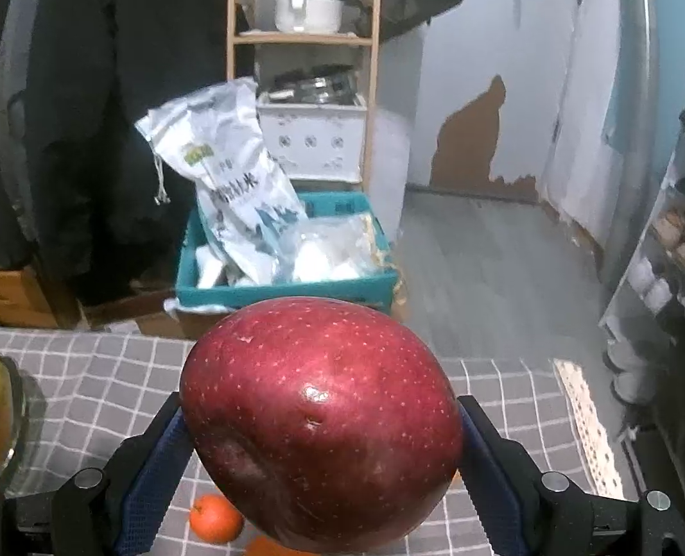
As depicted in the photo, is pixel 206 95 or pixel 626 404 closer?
pixel 206 95

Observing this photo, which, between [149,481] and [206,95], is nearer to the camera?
[149,481]

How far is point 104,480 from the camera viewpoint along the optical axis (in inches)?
2.58

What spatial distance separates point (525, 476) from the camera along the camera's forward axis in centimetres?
7.3

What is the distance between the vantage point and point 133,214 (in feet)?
2.21

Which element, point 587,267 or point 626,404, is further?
point 587,267

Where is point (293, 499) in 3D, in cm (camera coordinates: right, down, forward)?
(-1.0, 4.9, 7.8)

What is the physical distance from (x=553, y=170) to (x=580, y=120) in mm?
297

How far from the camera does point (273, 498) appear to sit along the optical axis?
0.263 ft

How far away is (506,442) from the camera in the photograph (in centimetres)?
8.6

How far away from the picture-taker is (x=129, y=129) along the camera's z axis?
1.905 feet

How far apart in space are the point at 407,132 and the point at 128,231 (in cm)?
81.9

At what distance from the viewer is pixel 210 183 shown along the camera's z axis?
1.906 feet

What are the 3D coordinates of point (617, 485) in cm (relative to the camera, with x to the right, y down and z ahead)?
(30.0, 21.5, 30.4)

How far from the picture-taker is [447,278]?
4.073 feet

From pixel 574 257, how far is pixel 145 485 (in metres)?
1.70

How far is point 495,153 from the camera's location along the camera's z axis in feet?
5.43

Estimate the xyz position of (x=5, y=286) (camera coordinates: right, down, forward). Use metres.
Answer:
(-0.890, 0.008, 0.769)

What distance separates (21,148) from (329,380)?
0.74m

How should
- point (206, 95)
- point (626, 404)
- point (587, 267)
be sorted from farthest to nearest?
point (587, 267) > point (626, 404) > point (206, 95)

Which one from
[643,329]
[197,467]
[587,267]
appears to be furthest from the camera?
[587,267]

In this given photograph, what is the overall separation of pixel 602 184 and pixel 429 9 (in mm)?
1173

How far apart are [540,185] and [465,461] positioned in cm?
196.9
